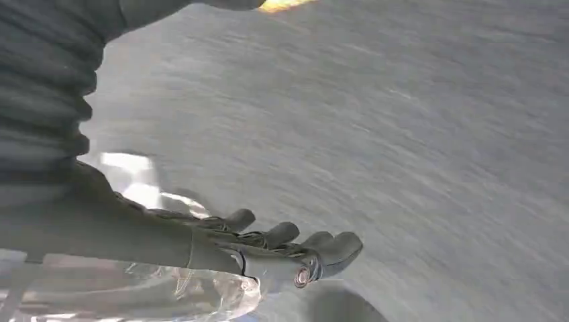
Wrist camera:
[request] Estimate the distance from the camera to the surface at (x=241, y=203). [centimeters] Round it. Answer in JSON.
[reply] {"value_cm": 95}
